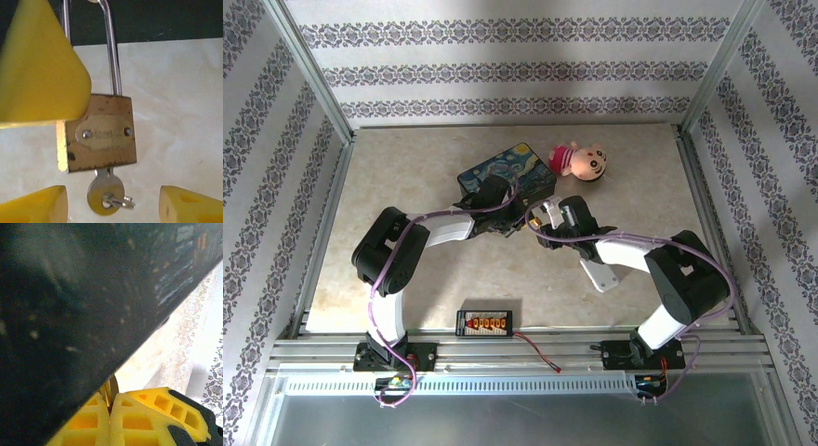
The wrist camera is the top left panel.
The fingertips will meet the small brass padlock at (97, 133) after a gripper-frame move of 6mm to the left, 26mm up and 3mm forward.
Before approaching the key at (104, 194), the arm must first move 4mm to the left and 7mm up.
